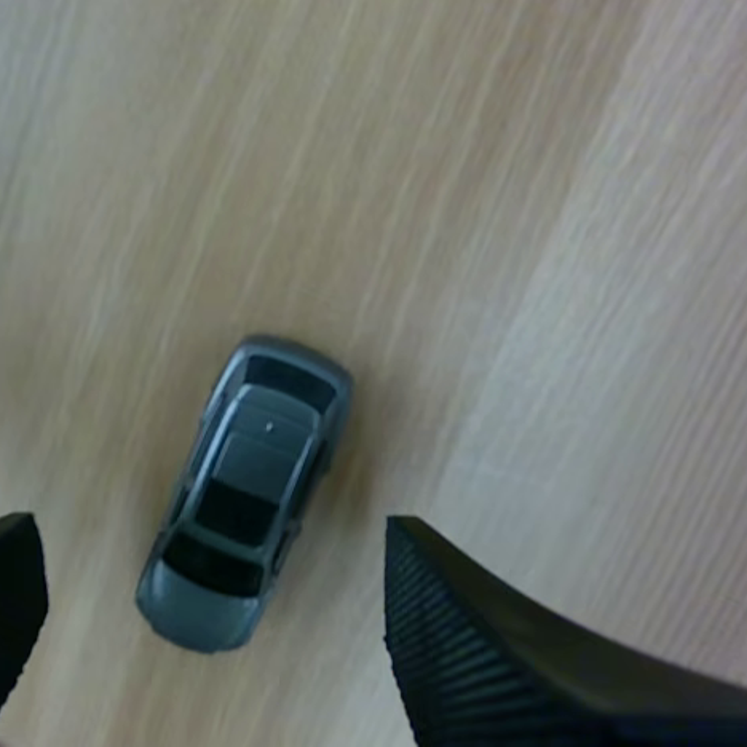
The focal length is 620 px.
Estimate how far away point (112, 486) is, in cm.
14.0
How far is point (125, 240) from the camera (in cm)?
12.9
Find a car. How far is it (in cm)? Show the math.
Location: (273, 418)
Opposite edges: (180, 645), (304, 346)
Apparent size = sqrt((304 - 180)^2 + (645 - 346)^2) = 324 px
Physical size ≈ 6.8 cm
Distance from the camera = focal length * physical size / apparent size = 620 * 6.8 / 324 = 13.0 cm
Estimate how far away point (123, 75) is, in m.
0.123
